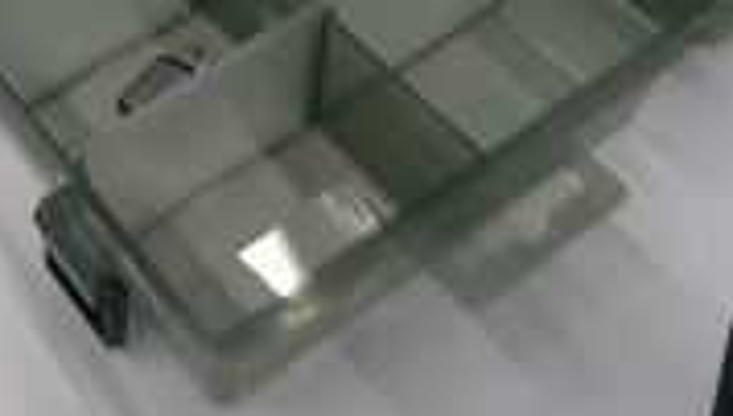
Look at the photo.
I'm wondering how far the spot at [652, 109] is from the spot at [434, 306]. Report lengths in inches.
Best guess: 3.1 inches.
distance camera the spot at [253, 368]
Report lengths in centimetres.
Its depth is about 18.7 centimetres.
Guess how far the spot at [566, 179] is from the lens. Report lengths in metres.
Estimated at 0.186 metres.
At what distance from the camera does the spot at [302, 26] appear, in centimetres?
I'd say 19.2 centimetres.
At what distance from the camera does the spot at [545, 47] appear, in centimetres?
Looks like 24.7 centimetres.
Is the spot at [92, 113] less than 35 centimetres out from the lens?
Yes
